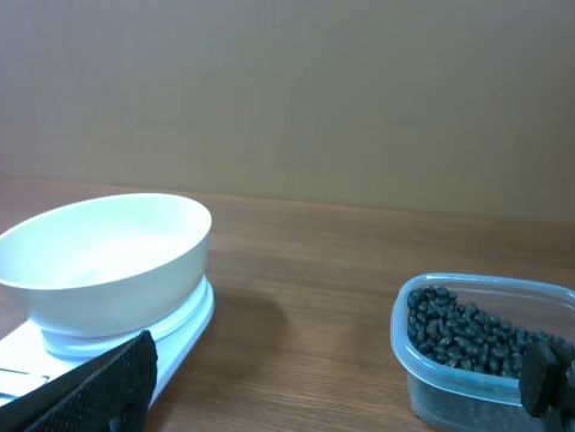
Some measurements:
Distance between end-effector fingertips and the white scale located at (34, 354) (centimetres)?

It's 33.5 cm.

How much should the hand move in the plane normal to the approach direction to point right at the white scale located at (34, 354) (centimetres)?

Move 24.9 cm left and 15.7 cm down.

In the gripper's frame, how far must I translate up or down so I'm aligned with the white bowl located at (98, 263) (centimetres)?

It's 13.1 cm down in the gripper's frame.

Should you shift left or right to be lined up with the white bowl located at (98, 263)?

Left for the white bowl located at (98, 263).

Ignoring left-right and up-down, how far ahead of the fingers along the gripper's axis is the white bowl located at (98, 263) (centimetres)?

About 25.4 cm.

